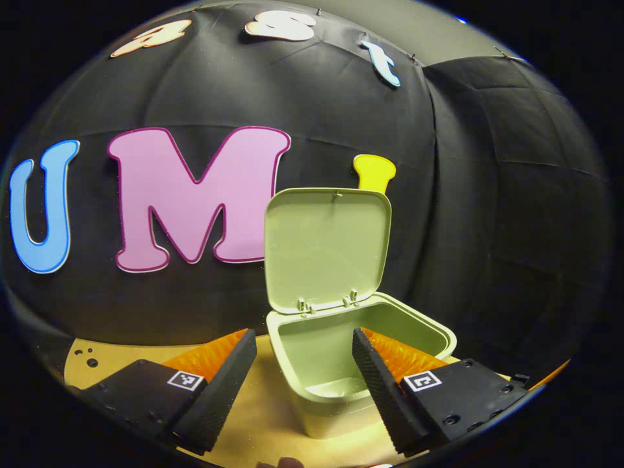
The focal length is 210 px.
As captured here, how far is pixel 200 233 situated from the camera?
34.7 cm

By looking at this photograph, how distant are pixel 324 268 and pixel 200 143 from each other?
1.069 feet

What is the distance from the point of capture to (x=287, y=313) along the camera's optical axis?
28.3 cm

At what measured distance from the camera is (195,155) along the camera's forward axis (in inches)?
12.04

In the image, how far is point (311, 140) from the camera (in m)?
0.42

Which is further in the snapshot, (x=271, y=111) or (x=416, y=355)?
(x=271, y=111)

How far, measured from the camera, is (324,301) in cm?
31.3

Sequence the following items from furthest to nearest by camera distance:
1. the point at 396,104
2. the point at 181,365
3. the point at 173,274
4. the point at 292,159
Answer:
the point at 396,104 → the point at 292,159 → the point at 173,274 → the point at 181,365

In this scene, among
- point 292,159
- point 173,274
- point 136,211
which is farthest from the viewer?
point 292,159

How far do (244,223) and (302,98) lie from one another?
0.34 metres

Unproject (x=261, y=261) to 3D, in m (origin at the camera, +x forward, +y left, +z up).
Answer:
(0.435, 0.109, -0.068)

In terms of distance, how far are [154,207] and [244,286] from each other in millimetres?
268

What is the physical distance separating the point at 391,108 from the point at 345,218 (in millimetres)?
532

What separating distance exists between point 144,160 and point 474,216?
933 millimetres

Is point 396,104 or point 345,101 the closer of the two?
point 345,101

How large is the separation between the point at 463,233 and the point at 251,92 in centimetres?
80.4

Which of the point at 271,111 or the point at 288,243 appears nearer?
the point at 288,243

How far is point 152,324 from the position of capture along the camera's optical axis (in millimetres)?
320

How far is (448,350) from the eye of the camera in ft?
0.55

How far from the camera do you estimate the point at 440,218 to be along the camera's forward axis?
0.69 meters

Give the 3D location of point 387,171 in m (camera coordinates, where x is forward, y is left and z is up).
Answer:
(0.564, -0.226, 0.209)

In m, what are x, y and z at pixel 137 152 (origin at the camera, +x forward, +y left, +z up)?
(0.240, 0.300, 0.167)

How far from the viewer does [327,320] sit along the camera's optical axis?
12.47 inches
